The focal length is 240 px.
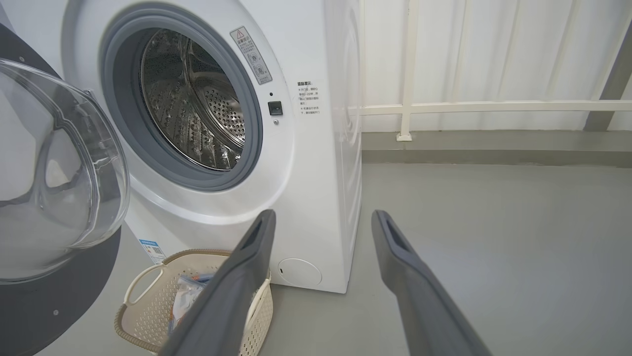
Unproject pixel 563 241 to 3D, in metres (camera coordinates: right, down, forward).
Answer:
(0.680, 0.178, 0.640)

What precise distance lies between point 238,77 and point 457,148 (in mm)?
988

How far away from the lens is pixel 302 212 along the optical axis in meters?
0.467

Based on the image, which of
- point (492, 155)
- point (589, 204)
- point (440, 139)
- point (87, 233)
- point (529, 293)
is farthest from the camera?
point (440, 139)

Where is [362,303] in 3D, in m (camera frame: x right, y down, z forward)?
(0.109, 0.299, 0.569)

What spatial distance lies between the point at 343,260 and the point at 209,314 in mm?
488

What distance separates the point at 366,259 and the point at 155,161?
0.577 meters

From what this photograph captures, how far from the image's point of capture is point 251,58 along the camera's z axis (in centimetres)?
36.1

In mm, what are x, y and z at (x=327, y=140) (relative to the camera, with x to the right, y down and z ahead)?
(18, -56, 382)

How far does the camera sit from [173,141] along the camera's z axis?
576mm

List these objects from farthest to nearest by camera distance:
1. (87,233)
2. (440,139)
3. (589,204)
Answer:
(440,139), (589,204), (87,233)

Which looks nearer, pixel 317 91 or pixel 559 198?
pixel 317 91

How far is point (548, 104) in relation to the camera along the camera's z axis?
3.120ft

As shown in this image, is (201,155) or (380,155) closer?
(201,155)

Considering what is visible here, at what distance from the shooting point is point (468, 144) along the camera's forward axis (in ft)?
3.528

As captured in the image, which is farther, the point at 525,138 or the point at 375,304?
the point at 525,138

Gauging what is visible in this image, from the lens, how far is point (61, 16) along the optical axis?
0.371 m

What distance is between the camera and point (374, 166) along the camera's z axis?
1158mm

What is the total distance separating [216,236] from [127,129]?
293 mm

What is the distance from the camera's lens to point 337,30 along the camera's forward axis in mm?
362

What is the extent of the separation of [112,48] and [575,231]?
1.176 metres

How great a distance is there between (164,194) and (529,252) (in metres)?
0.933

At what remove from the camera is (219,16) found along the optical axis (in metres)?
0.340
